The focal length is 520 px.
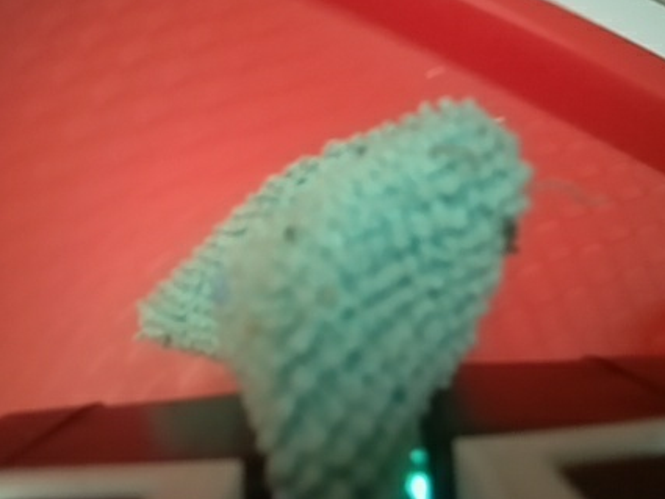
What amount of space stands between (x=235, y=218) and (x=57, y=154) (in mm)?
46

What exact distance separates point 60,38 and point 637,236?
153mm

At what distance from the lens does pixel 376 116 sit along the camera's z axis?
127 millimetres

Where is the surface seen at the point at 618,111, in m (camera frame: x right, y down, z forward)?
(0.070, -0.034, 0.122)

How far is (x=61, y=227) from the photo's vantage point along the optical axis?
116mm

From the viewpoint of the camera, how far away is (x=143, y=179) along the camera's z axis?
0.120 metres

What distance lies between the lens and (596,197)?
0.410 ft

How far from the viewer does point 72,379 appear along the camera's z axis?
0.358 ft

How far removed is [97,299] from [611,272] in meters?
0.119

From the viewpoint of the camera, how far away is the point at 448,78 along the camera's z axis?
13.1 cm

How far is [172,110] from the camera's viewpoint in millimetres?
125

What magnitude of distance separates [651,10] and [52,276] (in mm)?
182

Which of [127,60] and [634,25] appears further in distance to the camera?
[634,25]

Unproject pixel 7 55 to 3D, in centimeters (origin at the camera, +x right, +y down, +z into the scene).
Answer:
(-8.1, -4.8, 12.6)

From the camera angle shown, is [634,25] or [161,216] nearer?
[161,216]

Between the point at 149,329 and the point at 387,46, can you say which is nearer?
the point at 149,329

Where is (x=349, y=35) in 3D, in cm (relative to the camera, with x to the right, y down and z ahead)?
(0.4, -5.5, 13.3)

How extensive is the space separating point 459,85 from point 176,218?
0.078 metres

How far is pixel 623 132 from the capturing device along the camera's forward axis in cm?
12.5

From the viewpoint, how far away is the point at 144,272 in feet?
0.377
